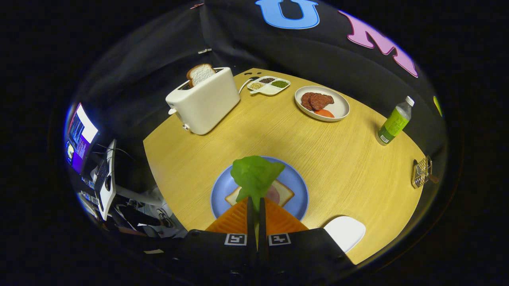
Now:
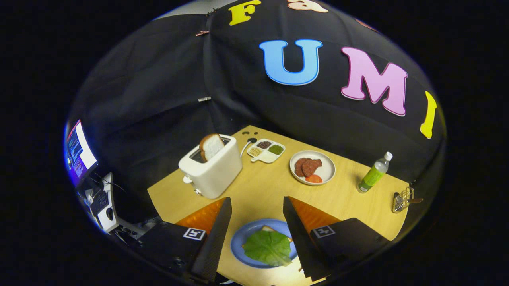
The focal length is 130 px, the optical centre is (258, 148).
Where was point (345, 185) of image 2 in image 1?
[362, 129]
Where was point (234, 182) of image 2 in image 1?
[229, 114]
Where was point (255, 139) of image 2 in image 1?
[257, 77]
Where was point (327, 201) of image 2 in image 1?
[341, 141]
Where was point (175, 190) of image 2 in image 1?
[168, 135]
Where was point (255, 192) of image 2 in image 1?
[252, 125]
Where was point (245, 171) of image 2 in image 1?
[243, 104]
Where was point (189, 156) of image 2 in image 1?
[178, 89]
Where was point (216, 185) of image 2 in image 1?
[207, 116]
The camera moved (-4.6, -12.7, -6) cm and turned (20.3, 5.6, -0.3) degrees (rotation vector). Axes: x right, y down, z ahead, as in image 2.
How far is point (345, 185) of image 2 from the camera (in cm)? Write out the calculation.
In image 1: (362, 129)
Lens distortion: too large to triangulate
Estimated depth ≈ 43.9 cm
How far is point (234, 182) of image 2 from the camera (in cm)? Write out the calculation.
In image 1: (229, 114)
Lens distortion: too large to triangulate
Estimated depth ≈ 49.7 cm
